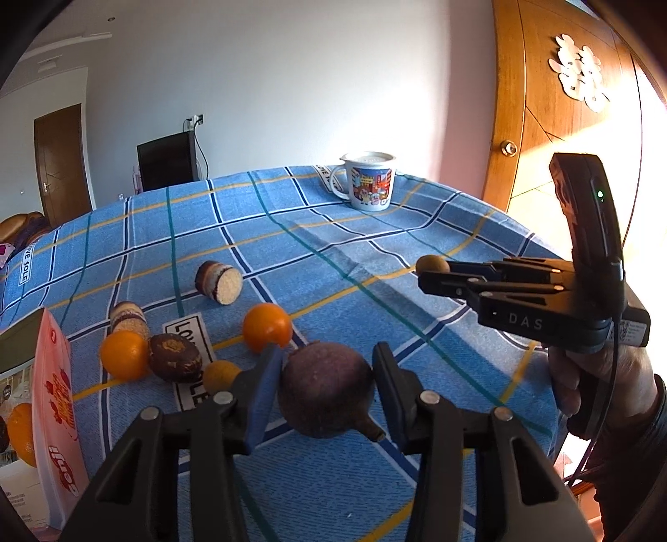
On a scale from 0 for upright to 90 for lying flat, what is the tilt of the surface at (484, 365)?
~90°

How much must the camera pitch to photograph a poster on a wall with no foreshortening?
~32°

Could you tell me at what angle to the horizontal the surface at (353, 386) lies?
~25°

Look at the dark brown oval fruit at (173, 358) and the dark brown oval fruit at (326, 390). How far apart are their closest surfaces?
~61 mm

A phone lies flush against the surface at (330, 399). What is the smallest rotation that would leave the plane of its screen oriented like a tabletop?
~34°

